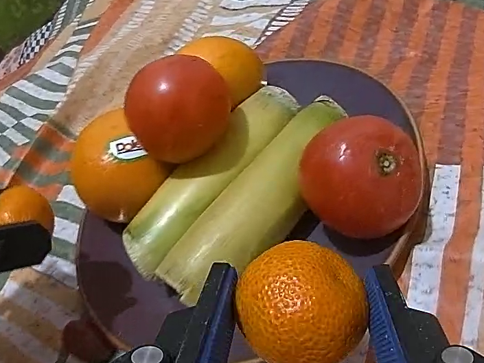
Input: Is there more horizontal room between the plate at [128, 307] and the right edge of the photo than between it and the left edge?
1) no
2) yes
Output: 2
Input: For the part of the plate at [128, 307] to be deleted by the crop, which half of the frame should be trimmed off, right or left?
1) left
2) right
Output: 1
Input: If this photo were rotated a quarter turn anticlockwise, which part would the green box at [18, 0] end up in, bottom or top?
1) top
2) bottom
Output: 2
